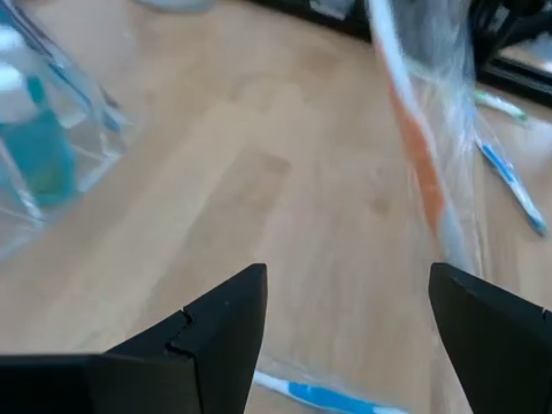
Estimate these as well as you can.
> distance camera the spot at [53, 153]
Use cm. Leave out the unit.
24.3
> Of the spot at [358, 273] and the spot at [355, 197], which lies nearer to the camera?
spot at [358, 273]
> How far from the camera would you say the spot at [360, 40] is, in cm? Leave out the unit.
50.4
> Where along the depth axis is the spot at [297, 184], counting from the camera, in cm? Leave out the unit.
31.6
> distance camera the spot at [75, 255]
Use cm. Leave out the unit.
24.7
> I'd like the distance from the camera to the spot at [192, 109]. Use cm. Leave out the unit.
35.7
